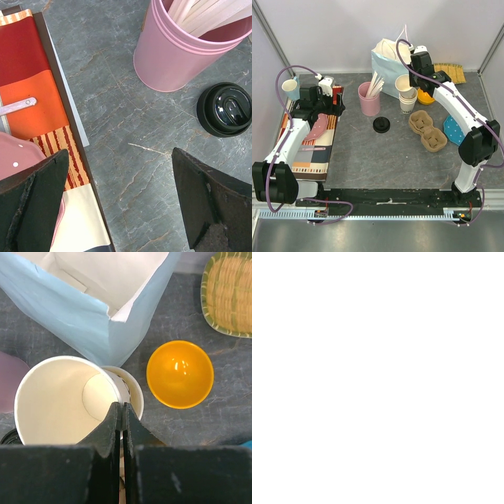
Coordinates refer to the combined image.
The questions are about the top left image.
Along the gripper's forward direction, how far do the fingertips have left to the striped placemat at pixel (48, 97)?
approximately 15.6 centimetres

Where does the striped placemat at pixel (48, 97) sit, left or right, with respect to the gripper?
left

